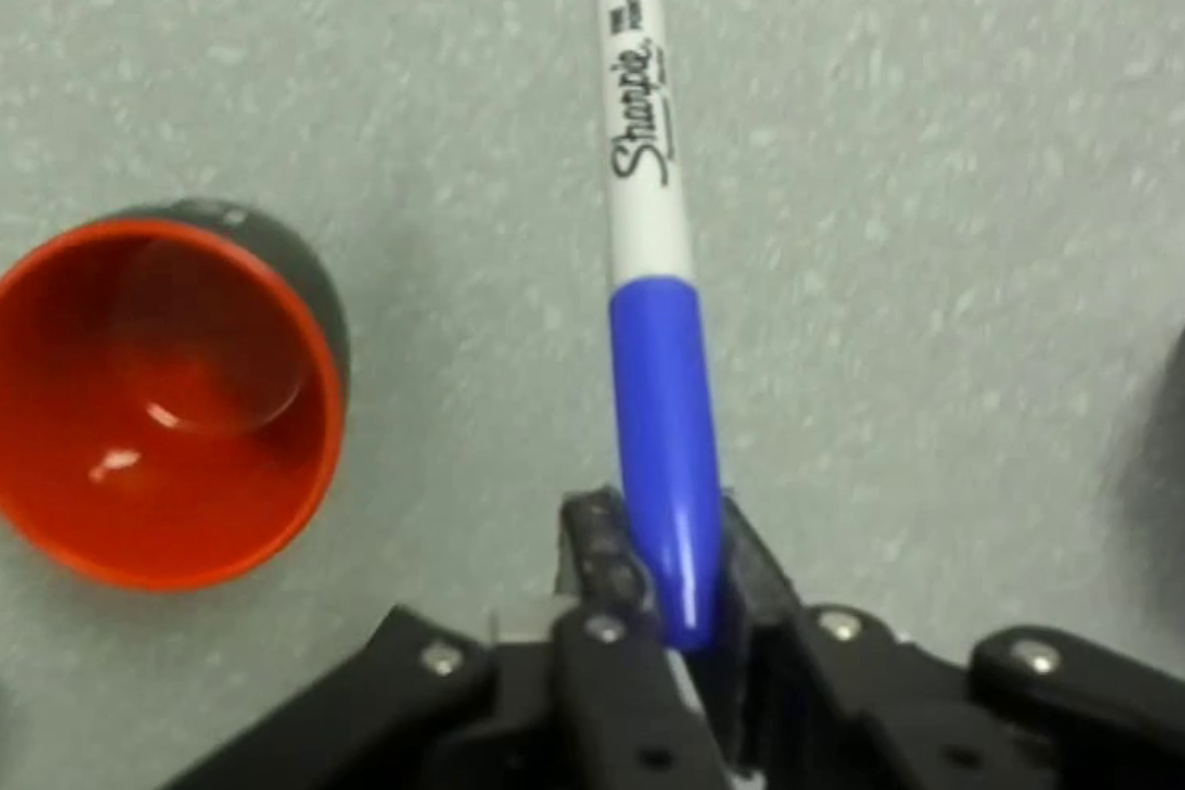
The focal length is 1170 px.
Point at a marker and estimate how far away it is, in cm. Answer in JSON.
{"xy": [657, 311], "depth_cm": 17.1}
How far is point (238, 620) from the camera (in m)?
0.384
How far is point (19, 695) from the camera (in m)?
0.397
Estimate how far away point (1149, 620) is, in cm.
37.0
